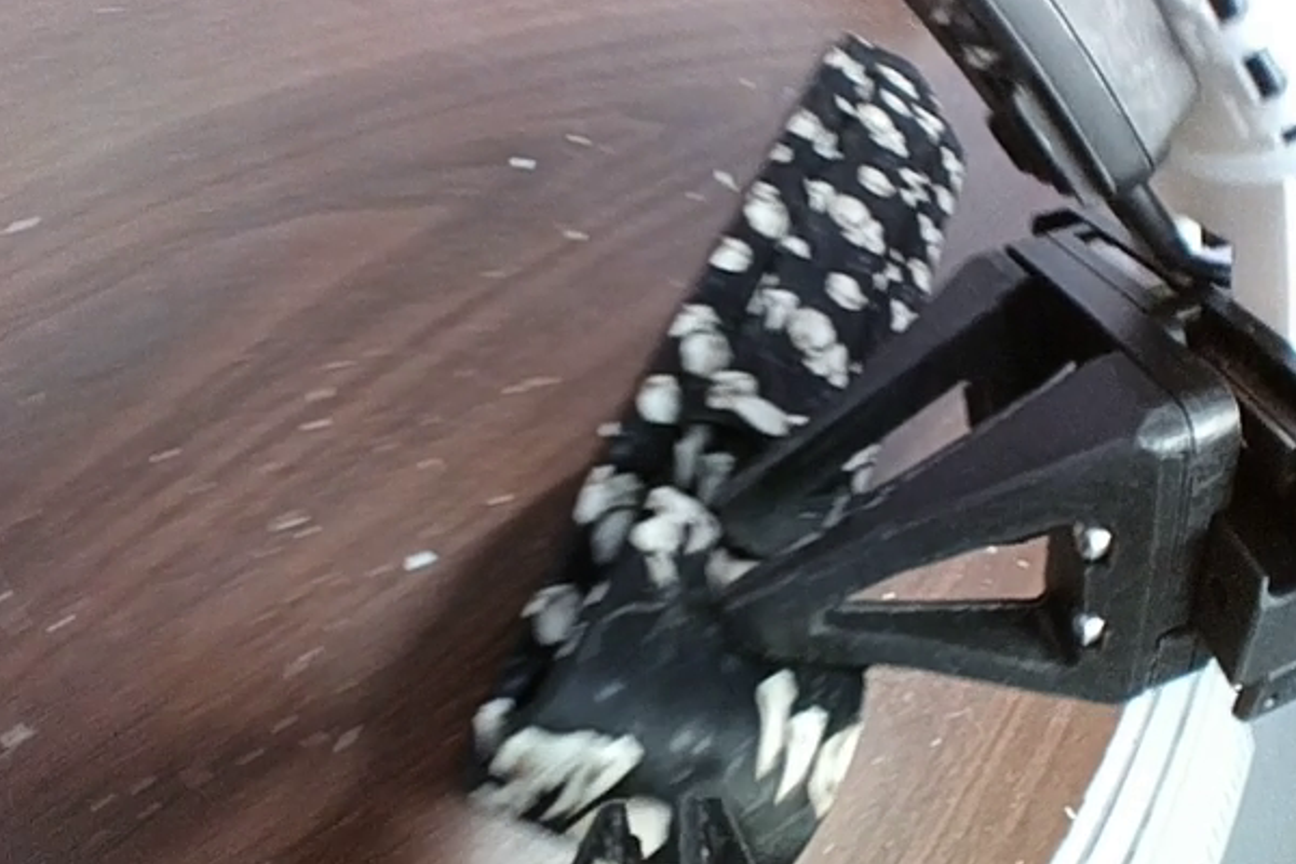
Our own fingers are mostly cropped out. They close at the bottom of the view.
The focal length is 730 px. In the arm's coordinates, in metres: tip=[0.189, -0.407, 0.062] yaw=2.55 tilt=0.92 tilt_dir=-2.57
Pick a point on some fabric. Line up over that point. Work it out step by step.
Fabric: pixel (627, 700)
Where the gripper would land: (614, 816)
Error right in the image ~ -0.001 m
Error up in the image ~ 0.019 m
Image right, in the arm's axes = (cos(yaw), sin(yaw)) = (cos(2.55), sin(2.55)) = (-0.830, 0.558)
Image up, in the arm's axes = (-sin(yaw), cos(yaw)) = (-0.558, -0.830)
Move = error right * image right + error up * image up = -0.001 * (-0.830, 0.558) + 0.019 * (-0.558, -0.830) = (-0.010, -0.016) m
New position = tip + move = (0.189, -0.407) + (-0.010, -0.016) = (0.179, -0.423) m
Distance to move = sqrt((-0.010)**2 + (-0.016)**2) = 0.019 m
Lined up already (within 0.02 m)? 0.019 < 0.02, so yes
